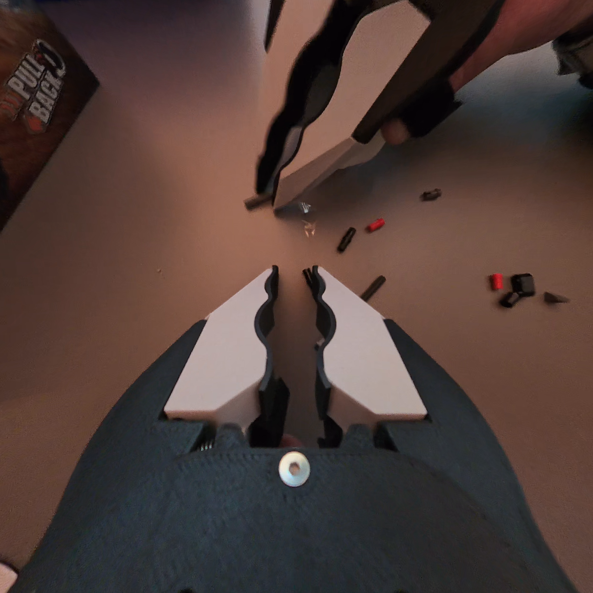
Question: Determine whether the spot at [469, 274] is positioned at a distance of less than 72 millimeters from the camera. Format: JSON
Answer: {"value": false}

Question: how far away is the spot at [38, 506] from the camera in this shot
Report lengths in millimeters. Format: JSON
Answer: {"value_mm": 142}

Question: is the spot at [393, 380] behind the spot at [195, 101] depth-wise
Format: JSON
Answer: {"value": false}

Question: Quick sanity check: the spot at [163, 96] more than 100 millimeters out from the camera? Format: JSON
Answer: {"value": true}

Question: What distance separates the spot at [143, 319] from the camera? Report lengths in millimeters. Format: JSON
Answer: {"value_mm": 155}

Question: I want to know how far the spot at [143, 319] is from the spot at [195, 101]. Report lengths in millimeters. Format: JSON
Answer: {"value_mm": 152}

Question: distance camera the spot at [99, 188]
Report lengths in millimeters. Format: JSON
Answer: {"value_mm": 163}

